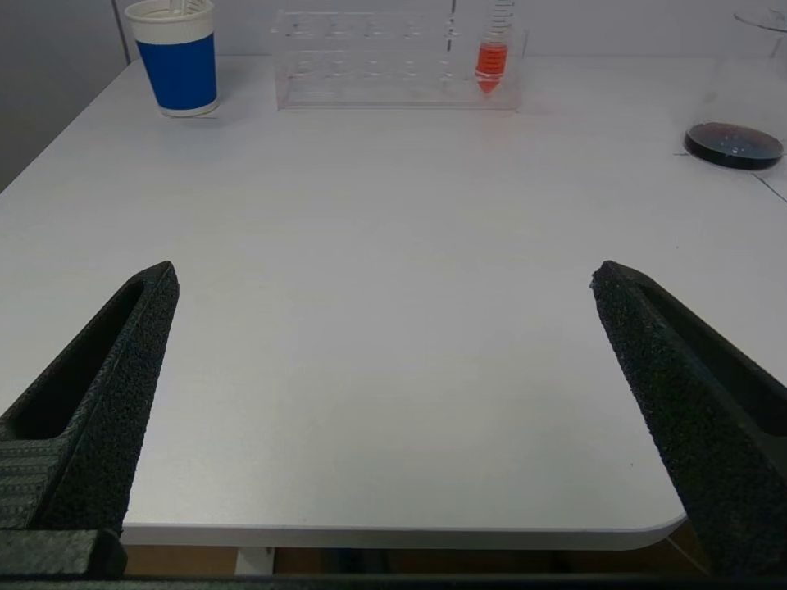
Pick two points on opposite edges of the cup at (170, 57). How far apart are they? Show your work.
Physical size ≈ 6.4 cm
Edge pixels: (142, 59), (214, 56)
Apparent size = sqrt((214 - 142)^2 + (59 - 56)^2) = 72 px
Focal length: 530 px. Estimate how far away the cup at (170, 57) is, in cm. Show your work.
Distance = focal length * physical size / apparent size = 530 * 6.4 / 72 = 47.1 cm
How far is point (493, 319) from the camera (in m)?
0.30
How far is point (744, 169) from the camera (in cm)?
42.8
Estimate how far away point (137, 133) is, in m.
0.49
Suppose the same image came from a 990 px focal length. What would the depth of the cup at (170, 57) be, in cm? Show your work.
Distance = focal length * physical size / apparent size = 990 * 6.4 / 72 = 88.0 cm
